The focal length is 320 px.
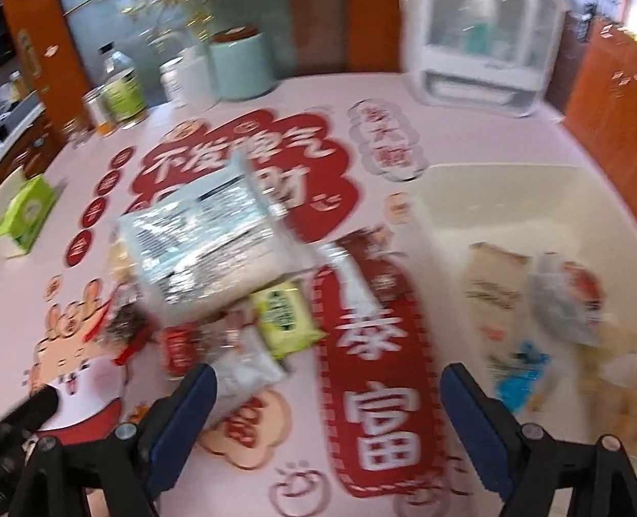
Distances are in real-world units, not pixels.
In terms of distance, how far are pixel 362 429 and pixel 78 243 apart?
425mm

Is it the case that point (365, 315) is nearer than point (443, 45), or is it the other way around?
point (365, 315)

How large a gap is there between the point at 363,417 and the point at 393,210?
0.701ft

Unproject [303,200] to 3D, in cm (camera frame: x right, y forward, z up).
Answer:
(-1.7, 34.8, 6.6)

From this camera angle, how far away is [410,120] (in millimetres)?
442

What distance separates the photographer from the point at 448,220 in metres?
0.289

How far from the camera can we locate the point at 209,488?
0.600 feet

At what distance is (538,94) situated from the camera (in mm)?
406

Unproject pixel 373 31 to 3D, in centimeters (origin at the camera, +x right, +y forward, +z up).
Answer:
(10.7, 50.5, 46.4)

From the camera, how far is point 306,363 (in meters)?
0.241

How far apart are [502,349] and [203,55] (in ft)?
2.007

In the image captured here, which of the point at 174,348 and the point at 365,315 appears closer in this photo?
the point at 174,348

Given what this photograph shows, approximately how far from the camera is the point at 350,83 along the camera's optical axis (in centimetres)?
53.4

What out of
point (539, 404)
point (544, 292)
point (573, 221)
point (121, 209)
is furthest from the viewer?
point (121, 209)

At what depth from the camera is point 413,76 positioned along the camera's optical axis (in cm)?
44.9

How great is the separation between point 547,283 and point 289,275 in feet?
0.754

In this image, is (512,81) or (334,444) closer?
(334,444)

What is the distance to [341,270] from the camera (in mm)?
274

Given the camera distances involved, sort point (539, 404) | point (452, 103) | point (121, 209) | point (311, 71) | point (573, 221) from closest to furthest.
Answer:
1. point (539, 404)
2. point (573, 221)
3. point (121, 209)
4. point (452, 103)
5. point (311, 71)

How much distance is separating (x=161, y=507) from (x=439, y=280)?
0.933 ft

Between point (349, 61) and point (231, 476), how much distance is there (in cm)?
71.5

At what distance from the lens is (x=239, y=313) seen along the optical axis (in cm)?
27.0

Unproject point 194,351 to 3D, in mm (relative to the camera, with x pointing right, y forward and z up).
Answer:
(-96, 219, -70)
